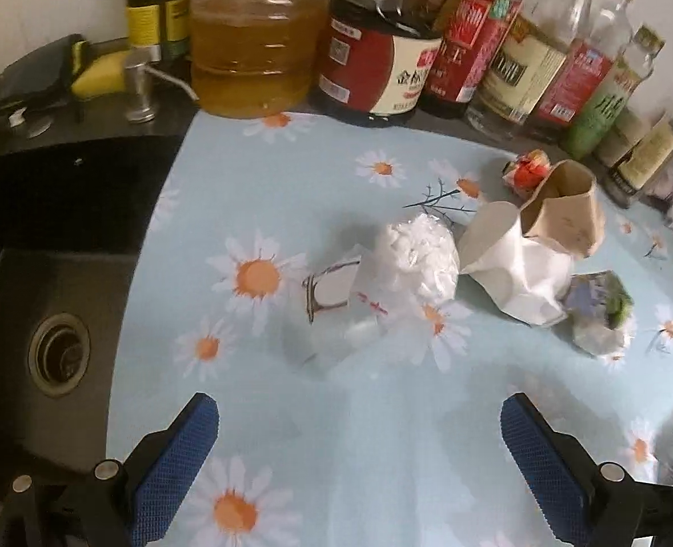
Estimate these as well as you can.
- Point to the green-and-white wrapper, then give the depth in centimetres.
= [601, 312], 17.6 centimetres
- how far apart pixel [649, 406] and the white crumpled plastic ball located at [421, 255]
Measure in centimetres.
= 26.0
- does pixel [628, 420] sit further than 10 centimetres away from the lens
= Yes
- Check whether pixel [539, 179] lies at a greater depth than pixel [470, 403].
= Yes
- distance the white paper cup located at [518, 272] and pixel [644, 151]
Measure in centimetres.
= 28.9
